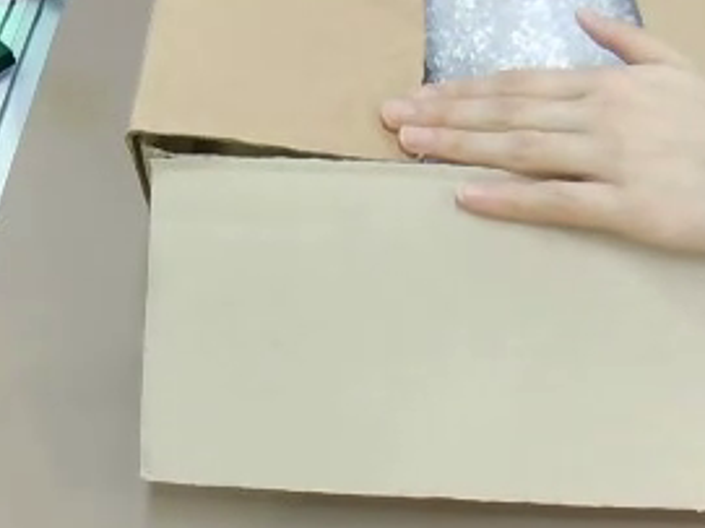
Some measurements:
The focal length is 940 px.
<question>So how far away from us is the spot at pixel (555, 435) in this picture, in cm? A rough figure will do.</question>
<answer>34</answer>
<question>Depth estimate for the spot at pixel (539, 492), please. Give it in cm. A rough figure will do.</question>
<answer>34</answer>
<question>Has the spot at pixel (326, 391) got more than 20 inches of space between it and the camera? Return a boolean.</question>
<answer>False</answer>
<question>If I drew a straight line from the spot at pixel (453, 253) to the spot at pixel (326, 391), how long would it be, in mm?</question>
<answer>71</answer>
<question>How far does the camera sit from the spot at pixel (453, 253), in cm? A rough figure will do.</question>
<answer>35</answer>
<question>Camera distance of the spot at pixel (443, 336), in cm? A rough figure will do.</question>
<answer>34</answer>
